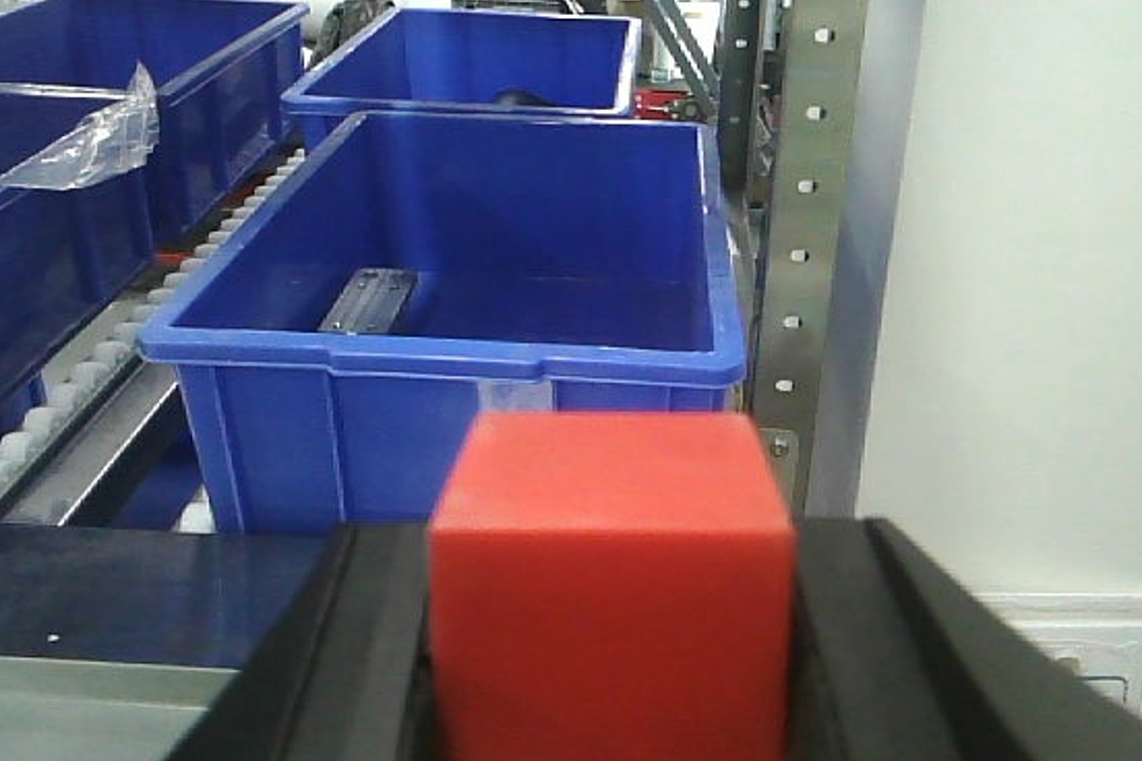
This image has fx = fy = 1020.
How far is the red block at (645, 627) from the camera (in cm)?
8.8
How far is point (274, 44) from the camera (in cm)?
129.3
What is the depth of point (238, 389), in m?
0.598
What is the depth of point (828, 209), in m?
0.689
